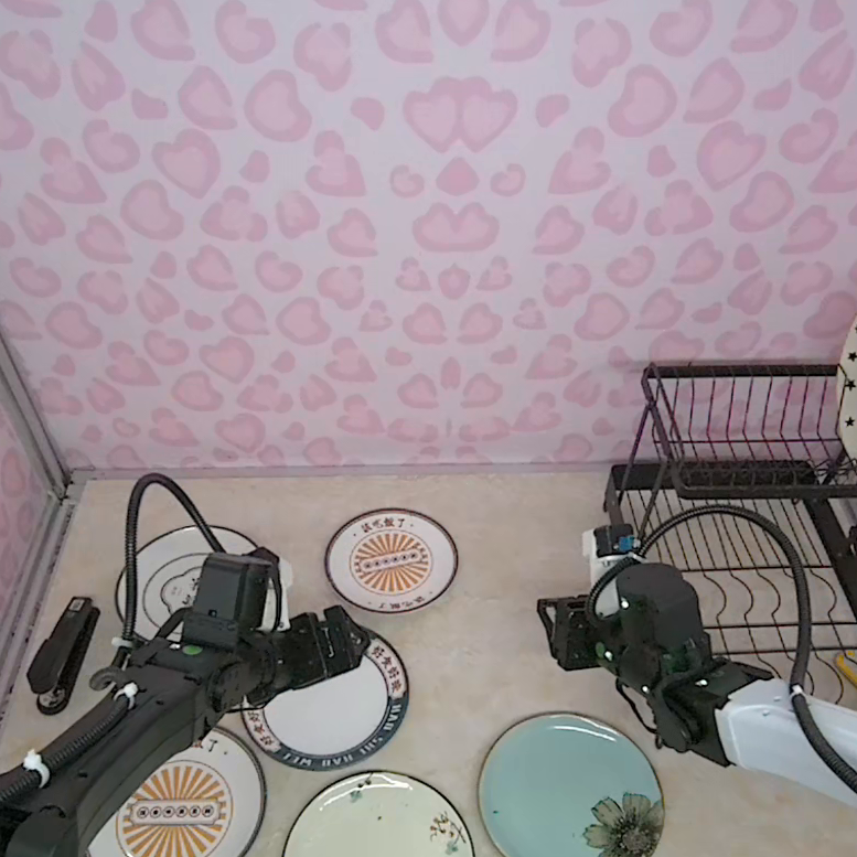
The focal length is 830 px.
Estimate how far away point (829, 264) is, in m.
1.020
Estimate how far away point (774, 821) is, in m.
0.897
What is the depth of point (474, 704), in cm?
98.8
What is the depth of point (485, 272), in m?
1.031
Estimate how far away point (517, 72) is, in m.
0.858
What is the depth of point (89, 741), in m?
0.533
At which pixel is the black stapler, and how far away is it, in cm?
(78, 622), 103.8 cm
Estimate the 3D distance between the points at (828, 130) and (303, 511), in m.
0.795
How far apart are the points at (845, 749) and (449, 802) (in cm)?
45.0
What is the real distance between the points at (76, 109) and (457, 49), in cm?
40.4
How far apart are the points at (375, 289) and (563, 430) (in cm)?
35.5
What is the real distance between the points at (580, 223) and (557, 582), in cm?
45.1
